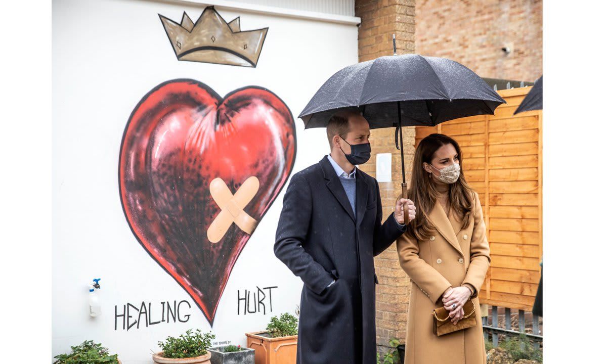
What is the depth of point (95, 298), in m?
5.855
